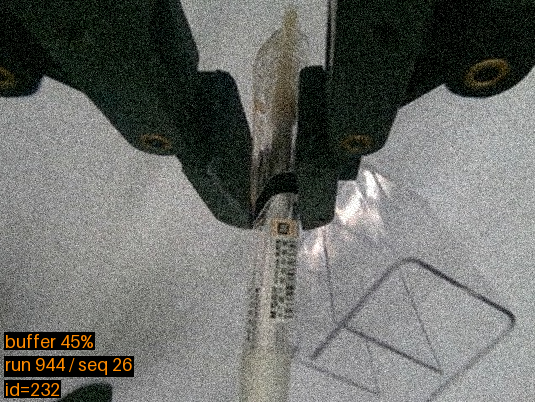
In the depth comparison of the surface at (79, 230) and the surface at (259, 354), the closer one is the surface at (259, 354).
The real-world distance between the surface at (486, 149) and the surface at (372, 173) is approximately 7.1 cm.
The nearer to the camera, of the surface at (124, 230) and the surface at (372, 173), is the surface at (372, 173).
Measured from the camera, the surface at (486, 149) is 20.9 cm away.
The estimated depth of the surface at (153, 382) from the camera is 31.0 cm.
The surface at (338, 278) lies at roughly 17.6 cm from the camera.
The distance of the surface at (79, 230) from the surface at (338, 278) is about 17.8 cm.
